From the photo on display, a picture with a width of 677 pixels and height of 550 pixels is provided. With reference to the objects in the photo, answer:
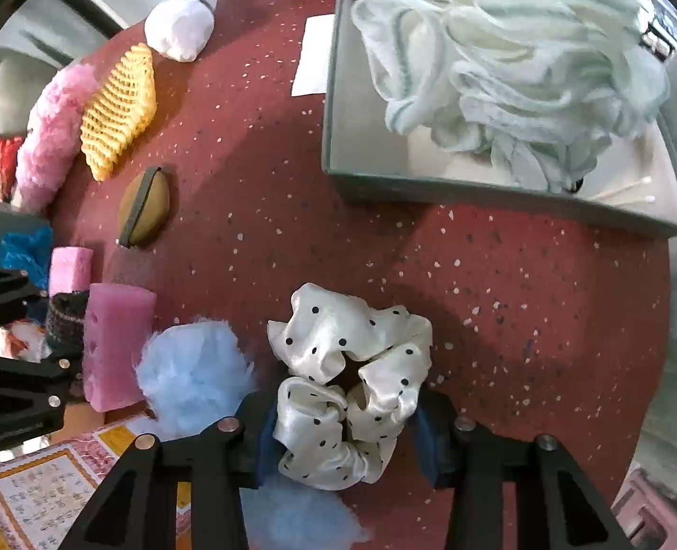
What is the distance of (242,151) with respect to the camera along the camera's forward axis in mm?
148

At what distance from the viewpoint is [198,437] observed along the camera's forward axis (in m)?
0.069

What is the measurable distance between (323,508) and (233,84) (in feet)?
0.796

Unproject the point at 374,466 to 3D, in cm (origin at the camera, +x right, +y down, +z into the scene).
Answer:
(1.4, 7.7, 9.9)

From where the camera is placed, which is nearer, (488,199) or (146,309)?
(488,199)

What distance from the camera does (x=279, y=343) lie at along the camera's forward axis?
0.305 ft

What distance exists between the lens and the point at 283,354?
0.093 metres

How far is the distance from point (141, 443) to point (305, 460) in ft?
0.181

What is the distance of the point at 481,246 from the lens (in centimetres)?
12.0

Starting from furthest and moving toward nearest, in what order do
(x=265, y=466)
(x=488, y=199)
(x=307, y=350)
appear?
(x=488, y=199) > (x=307, y=350) > (x=265, y=466)

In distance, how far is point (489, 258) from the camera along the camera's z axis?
0.390 feet

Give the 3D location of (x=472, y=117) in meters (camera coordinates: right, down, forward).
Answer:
(0.039, -0.047, 0.070)

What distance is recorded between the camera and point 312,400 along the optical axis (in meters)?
0.091

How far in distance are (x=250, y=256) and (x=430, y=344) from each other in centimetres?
9.2

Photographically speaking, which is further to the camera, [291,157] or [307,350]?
[291,157]

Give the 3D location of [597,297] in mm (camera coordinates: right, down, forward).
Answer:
(131, 9, 105)

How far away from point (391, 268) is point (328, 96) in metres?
0.085

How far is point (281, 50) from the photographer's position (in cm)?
15.4

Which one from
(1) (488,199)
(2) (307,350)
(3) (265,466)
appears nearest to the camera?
(3) (265,466)

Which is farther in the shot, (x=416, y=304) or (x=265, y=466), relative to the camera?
(x=416, y=304)

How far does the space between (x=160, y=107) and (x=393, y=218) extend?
0.200m

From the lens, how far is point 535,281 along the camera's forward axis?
0.113m

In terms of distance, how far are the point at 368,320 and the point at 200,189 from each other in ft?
0.398
